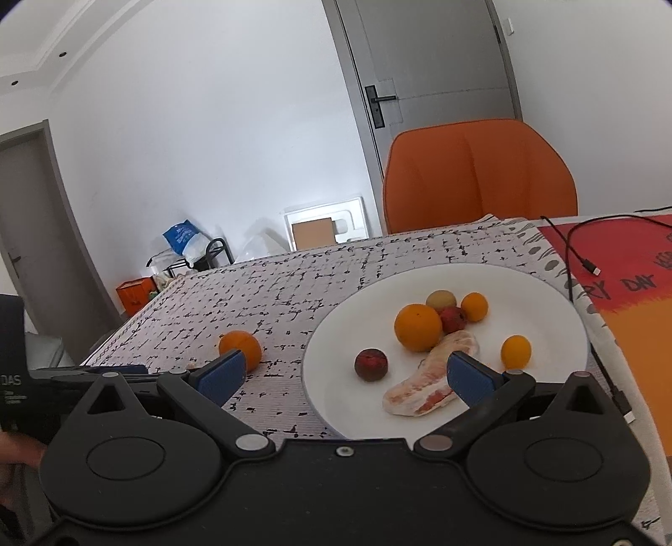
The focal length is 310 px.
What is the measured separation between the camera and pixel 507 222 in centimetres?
44.0

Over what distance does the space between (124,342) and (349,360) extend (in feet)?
1.31

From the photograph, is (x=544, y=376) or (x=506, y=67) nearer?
(x=544, y=376)

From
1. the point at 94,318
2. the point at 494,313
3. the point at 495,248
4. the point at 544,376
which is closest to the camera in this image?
the point at 544,376

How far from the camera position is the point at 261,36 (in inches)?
52.49

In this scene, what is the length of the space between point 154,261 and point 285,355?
82.67 inches

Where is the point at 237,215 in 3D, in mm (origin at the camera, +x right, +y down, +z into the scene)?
(-686, -396, 1897)

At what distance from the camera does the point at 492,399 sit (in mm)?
72

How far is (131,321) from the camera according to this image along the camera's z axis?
467 mm

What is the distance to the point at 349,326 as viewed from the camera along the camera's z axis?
270 millimetres

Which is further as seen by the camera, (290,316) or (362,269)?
(362,269)

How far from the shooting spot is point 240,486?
0.04 m

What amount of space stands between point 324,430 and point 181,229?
6.593ft

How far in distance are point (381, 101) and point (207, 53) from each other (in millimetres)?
1115

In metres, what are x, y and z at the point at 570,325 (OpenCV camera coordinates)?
(0.161, 0.034, 0.180)

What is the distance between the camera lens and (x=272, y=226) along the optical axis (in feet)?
6.20

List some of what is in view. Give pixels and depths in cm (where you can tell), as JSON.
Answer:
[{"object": "dark red fruit", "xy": [371, 364], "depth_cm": 22.7}, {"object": "black cable", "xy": [576, 252]}, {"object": "white plate", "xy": [336, 378], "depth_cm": 22.3}]

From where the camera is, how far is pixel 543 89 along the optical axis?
982 millimetres
